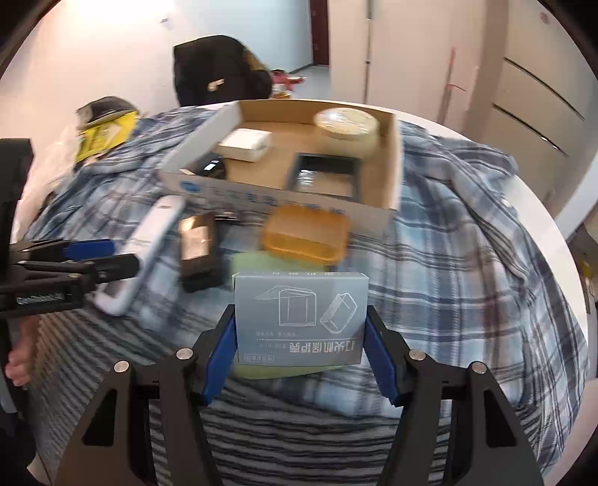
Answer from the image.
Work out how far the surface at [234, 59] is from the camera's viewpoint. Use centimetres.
Depth: 96.4 cm.

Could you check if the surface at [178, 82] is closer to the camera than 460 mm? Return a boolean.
false

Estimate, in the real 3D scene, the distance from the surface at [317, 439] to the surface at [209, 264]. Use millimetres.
Roughly 140 mm in a straight line.

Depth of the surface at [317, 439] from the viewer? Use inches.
Estimated at 3.7 in.

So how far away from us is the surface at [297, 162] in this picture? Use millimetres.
Looks like 220 mm.

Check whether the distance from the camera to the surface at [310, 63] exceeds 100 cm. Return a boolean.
true

